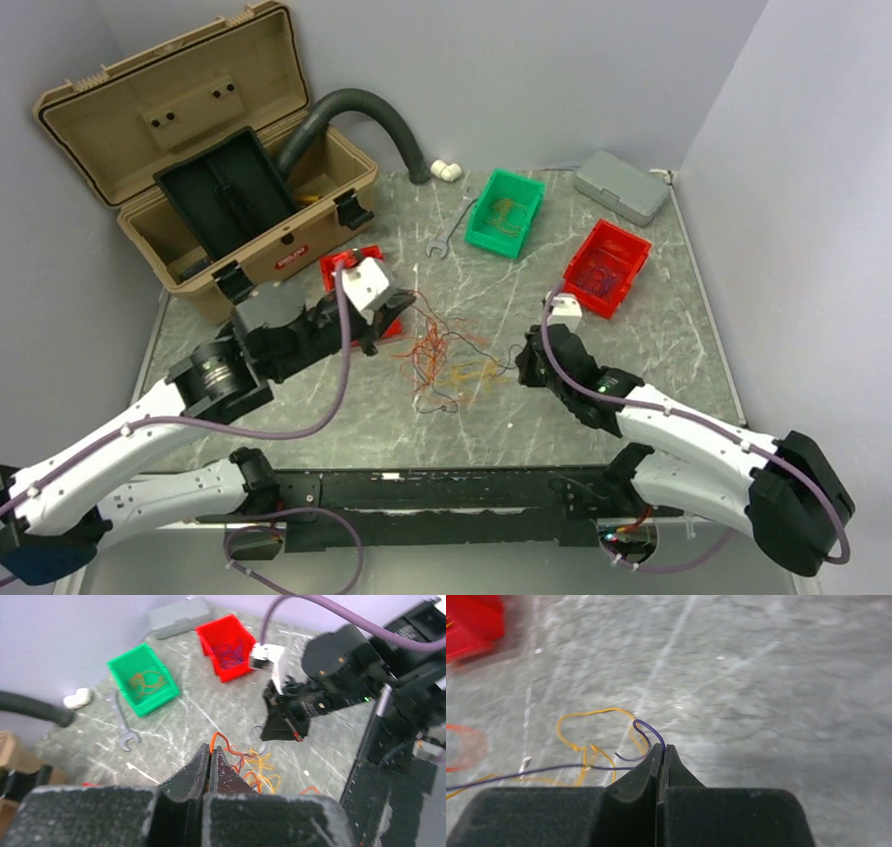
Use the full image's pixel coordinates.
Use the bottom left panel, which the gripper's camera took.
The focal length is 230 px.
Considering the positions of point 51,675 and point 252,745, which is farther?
point 51,675

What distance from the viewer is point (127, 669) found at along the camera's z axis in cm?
63.4

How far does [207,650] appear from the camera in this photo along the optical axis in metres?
0.58

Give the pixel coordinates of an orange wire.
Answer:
(212,743)

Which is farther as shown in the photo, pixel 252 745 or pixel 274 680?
pixel 252 745

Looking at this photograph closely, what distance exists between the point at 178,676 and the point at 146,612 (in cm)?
27.9

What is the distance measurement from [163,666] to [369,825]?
545mm

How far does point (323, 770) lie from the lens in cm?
45.9

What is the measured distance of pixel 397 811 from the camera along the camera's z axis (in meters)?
0.40

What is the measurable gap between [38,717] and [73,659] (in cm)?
17.5

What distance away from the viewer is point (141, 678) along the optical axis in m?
0.65

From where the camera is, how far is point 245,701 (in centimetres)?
57.7

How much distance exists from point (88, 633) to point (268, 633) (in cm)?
51.8

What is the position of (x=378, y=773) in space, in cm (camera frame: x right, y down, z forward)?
(30.3, 10.2, 44.0)

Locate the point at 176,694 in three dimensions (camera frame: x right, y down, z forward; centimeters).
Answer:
(-11.8, -6.8, 58.1)

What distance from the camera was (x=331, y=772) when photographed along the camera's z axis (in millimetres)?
455

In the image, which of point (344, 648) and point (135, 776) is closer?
point (344, 648)

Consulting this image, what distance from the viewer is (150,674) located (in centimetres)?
66.4
